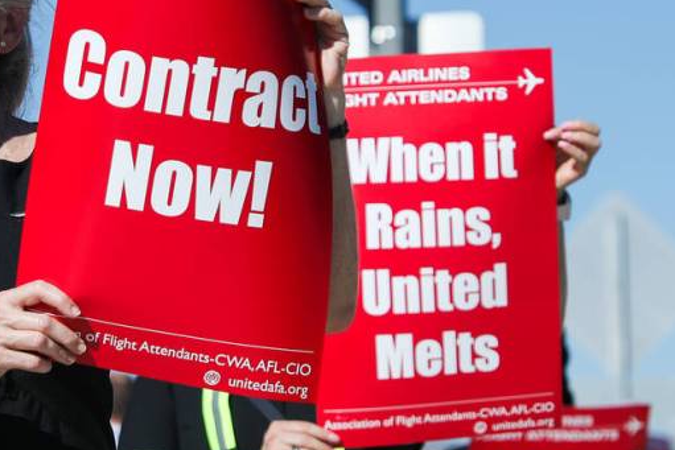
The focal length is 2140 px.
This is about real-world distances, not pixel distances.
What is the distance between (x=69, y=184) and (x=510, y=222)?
194cm

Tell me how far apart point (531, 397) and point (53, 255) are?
6.48ft

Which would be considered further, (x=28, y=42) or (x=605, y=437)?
(x=605, y=437)

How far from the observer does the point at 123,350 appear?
3.32 m

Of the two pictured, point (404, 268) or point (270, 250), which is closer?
point (270, 250)

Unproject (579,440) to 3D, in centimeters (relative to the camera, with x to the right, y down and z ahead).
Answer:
(76, 68, 673)

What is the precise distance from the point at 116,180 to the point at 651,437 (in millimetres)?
5851

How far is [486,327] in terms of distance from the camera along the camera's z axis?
5.02 m

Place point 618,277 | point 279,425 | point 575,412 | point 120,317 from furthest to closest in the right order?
point 618,277
point 575,412
point 279,425
point 120,317

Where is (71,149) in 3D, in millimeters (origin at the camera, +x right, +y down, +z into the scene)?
(-417, -118, 3360)

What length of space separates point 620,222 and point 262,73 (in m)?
8.43

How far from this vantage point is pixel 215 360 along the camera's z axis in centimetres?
344

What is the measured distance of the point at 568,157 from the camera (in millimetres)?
5152

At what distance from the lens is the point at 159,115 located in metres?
3.41

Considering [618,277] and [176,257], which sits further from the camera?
[618,277]

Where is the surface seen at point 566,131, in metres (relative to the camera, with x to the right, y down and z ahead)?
(0.54, -0.22, 5.11)

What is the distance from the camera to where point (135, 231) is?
11.0ft

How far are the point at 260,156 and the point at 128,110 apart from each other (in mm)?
232

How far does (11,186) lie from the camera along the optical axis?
11.6 feet

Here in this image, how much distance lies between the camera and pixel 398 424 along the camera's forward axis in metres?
4.92

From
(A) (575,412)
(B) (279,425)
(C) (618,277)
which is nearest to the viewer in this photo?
(B) (279,425)

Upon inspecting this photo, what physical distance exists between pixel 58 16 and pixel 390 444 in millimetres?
1833

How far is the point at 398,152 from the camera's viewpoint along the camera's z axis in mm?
5156
